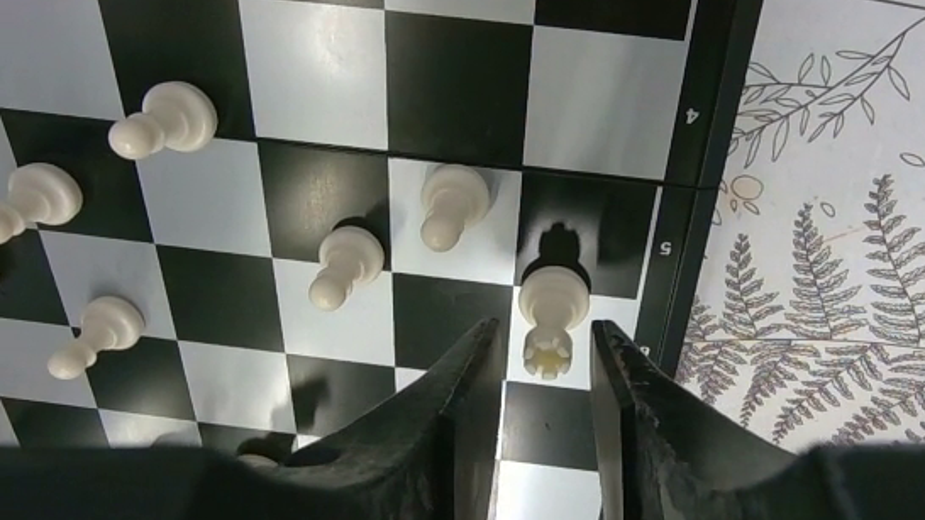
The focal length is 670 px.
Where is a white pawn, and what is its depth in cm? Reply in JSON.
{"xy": [178, 119], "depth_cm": 14.5}
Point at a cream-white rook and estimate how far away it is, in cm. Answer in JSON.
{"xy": [554, 297], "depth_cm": 16.0}
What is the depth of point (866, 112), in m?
0.158
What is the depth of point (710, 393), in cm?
20.5
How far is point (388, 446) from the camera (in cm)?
7.9
